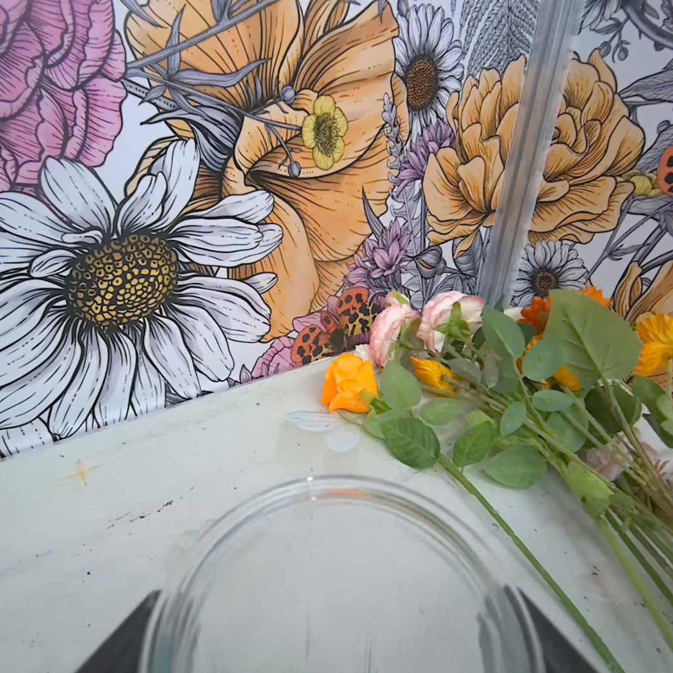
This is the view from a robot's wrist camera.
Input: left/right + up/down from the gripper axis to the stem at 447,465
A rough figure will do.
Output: Right by 10 centimetres, then down by 16 centimetres.
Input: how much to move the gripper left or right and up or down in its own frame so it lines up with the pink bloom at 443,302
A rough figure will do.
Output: Right by 11 centimetres, then down by 6 centimetres.
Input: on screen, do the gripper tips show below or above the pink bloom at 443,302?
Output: Below.
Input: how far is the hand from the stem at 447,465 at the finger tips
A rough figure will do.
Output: 31 centimetres.
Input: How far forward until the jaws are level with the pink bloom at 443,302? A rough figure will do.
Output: 39 centimetres.
